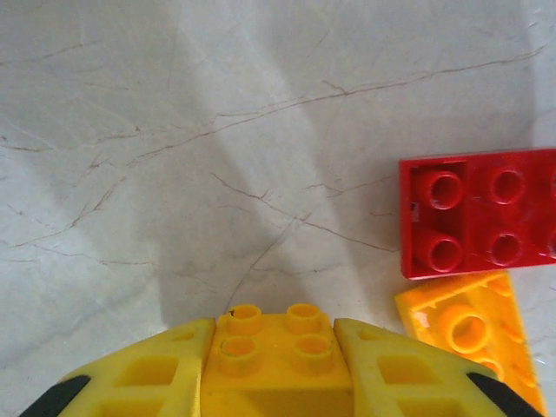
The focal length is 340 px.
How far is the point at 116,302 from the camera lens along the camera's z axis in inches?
4.13

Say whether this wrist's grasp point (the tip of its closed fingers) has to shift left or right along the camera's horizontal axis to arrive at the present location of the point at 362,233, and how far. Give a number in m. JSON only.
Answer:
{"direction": "right", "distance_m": 0.027}

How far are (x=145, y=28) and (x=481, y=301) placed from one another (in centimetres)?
12.6

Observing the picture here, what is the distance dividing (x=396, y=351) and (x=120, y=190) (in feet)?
0.276

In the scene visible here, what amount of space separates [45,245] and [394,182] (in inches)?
4.22

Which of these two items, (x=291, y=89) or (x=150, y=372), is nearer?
(x=150, y=372)

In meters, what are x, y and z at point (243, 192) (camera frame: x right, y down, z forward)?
(-0.009, -0.005, 0.102)

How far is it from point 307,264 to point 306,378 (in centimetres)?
4.0

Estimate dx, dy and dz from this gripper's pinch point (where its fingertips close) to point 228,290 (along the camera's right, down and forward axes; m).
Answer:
(-0.015, -0.010, 0.014)

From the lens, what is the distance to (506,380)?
0.352 ft

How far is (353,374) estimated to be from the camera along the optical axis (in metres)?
0.072

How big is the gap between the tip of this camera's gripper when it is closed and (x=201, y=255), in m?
0.033

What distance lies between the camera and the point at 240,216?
0.103m

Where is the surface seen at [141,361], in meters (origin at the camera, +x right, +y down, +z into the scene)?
(-0.027, 0.031, 0.070)

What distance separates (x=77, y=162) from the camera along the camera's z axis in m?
0.098

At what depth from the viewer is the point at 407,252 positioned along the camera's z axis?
0.090 meters

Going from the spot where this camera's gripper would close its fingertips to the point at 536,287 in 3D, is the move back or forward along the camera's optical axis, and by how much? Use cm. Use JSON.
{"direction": "forward", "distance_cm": 2.1}

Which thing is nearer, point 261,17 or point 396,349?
point 396,349

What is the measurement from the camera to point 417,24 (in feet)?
0.322

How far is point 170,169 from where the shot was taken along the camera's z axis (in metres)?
0.100

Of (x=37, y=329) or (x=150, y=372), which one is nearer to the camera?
(x=150, y=372)

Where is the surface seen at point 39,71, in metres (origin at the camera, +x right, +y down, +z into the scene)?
(-0.065, -0.038, 0.093)

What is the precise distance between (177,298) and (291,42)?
0.084m

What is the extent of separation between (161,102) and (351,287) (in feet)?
0.264

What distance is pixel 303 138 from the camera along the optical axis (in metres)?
0.101
